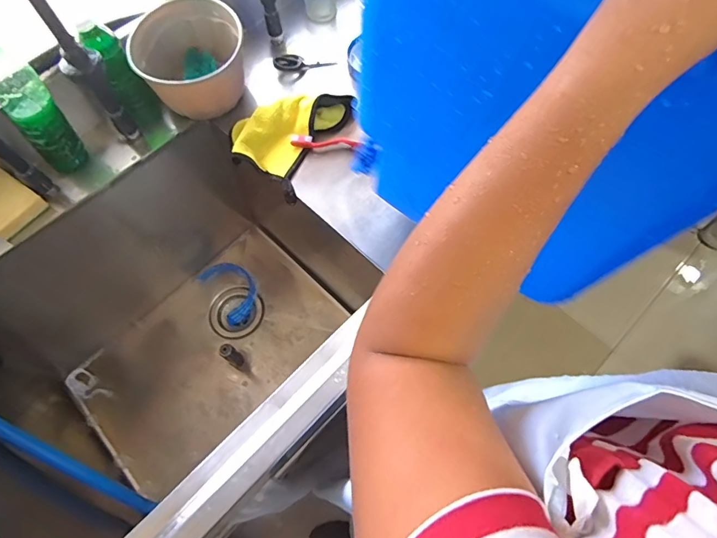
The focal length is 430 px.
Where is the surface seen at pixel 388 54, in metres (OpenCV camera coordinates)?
(0.025, -0.176, 0.346)

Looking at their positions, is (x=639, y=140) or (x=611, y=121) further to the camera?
(x=639, y=140)

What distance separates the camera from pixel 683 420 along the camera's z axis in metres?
0.229

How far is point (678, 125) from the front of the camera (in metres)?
0.244

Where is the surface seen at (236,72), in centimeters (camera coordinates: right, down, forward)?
(-19.3, -31.2, 67.0)

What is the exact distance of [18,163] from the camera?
58.6cm

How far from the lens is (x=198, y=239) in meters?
0.982

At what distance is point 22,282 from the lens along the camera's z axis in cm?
79.5

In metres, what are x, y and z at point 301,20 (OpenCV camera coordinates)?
(-0.109, -0.482, 0.818)

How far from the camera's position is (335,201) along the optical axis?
62.7cm

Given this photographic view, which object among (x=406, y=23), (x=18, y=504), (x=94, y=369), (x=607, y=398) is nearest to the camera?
(x=607, y=398)

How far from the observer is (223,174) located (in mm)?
925

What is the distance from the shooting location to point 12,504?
56.9 centimetres

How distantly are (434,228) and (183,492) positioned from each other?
42.1 cm

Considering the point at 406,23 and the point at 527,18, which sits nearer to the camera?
the point at 527,18

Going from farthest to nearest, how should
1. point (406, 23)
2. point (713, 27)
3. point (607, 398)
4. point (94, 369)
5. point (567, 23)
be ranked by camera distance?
1. point (94, 369)
2. point (406, 23)
3. point (567, 23)
4. point (607, 398)
5. point (713, 27)

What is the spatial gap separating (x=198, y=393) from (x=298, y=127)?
555 mm

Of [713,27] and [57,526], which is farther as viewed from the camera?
[57,526]

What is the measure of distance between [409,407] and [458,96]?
237 millimetres

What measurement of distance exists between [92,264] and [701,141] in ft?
3.140

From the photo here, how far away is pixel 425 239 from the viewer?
24.1cm

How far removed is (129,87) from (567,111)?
656 mm

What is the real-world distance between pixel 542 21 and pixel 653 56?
89 mm
